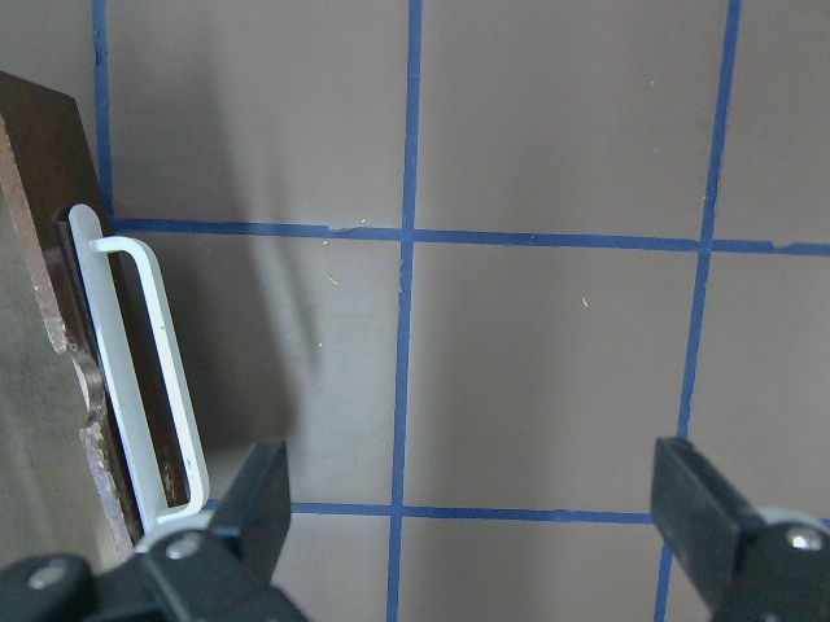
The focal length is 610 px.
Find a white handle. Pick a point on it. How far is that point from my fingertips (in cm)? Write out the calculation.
Where the fingertips would meet: at (469, 455), depth ≈ 15.9 cm
White handle: at (94, 246), depth ≈ 35.4 cm
Ahead = object depth − fingertip depth = 35.4 − 15.9 = 19.5 cm
Right of the fingertips ≈ -20.5 cm
Down from the fingertips ≈ -7.5 cm
Total distance = √(ahead² + right² + down²) = √(19.5² + (-20.5)² + (-7.5)²) = 29.3 cm
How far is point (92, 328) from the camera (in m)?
0.351
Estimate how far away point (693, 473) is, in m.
0.126
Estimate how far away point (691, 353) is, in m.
0.495
